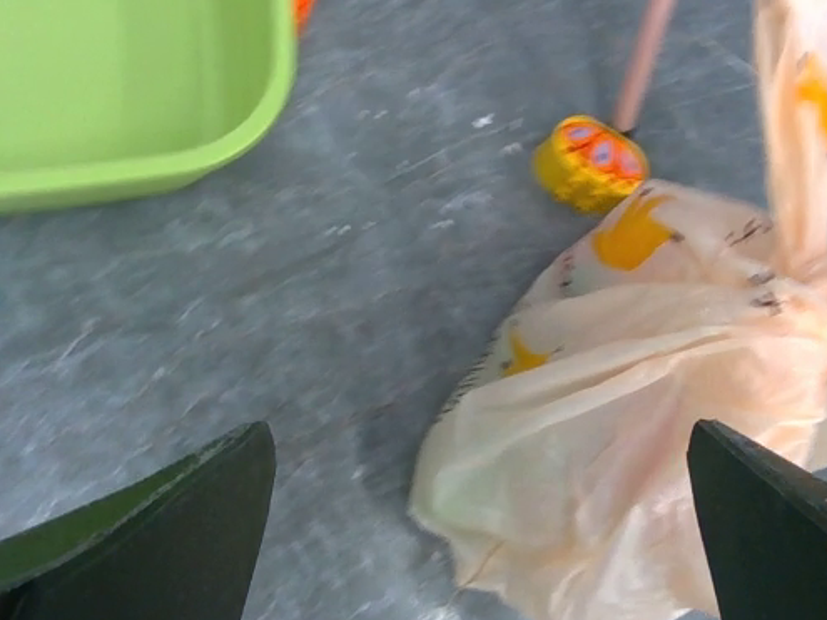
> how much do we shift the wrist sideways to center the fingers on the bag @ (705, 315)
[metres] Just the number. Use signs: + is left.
-0.083
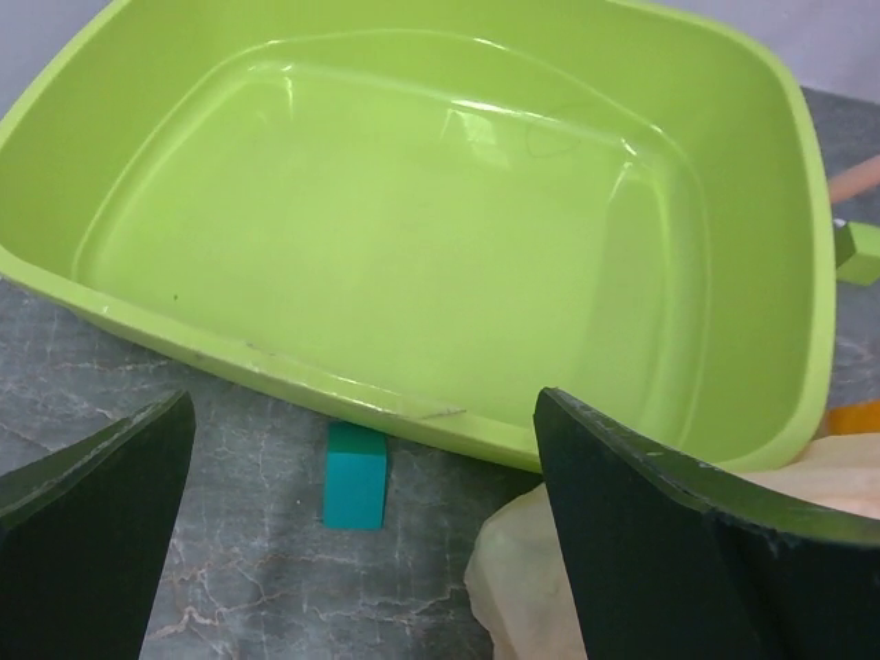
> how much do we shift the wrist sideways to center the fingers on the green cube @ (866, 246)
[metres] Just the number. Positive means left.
-0.286
